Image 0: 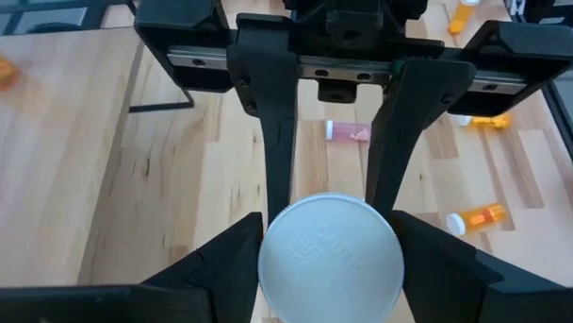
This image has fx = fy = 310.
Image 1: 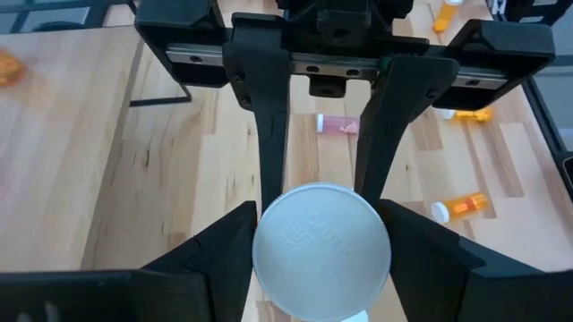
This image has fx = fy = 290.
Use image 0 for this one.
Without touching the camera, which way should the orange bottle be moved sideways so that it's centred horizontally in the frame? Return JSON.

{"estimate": "right"}

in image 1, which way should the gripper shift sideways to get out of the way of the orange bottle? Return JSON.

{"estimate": "right"}

